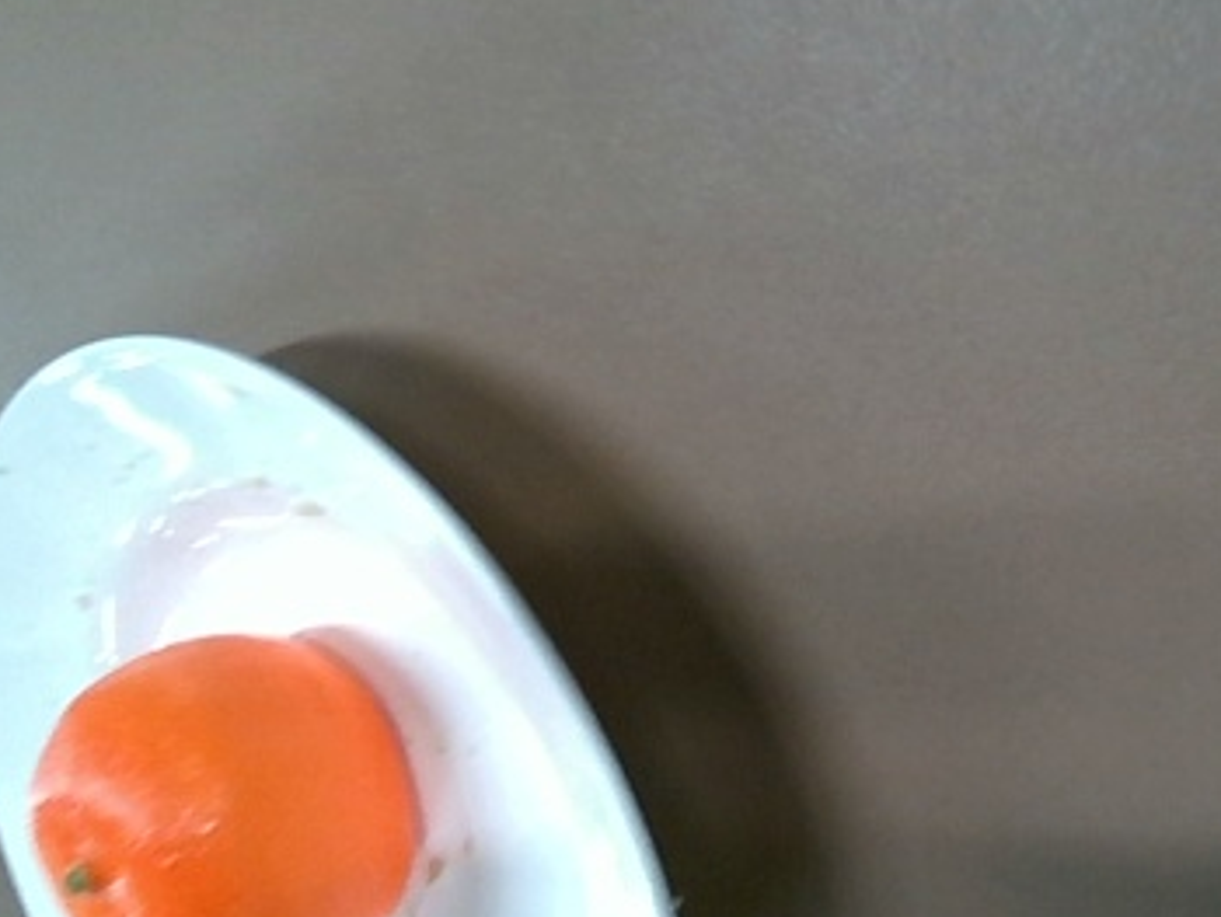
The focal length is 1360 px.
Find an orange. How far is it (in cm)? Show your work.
Pixel: (225, 789)
Edge pixels: (60, 900), (397, 732)
Apparent size = √((397 - 60)² + (900 - 732)²) = 377 px
Real size ≈ 7.0 cm
Depth = focal length · real size / apparent size = 1360 · 7.0 / 377 = 25.3 cm
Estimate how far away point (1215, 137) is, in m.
0.166
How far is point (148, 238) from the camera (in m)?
0.296
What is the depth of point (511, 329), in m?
0.242
